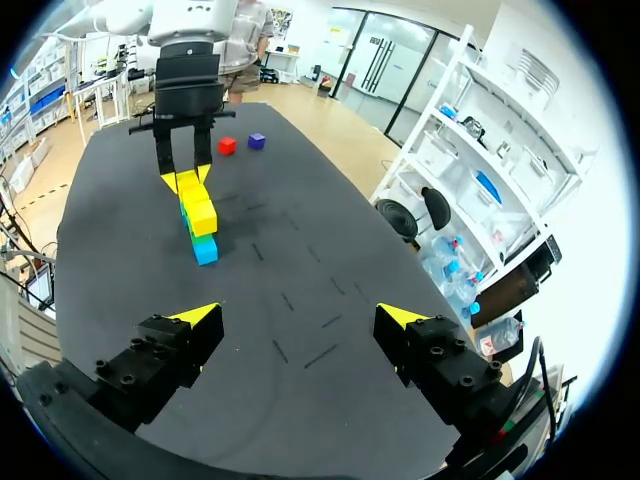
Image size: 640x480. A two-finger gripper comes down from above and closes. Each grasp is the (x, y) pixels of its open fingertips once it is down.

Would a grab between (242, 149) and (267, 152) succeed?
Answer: No

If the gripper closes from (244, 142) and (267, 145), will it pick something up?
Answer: Yes

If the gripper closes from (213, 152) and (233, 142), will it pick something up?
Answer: Yes

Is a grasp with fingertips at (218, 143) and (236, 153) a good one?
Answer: Yes

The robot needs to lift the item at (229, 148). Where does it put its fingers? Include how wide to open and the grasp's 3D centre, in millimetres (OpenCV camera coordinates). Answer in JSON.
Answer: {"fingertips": [[216, 153], [237, 144]], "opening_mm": 66, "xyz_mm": [-188, -198, 446]}

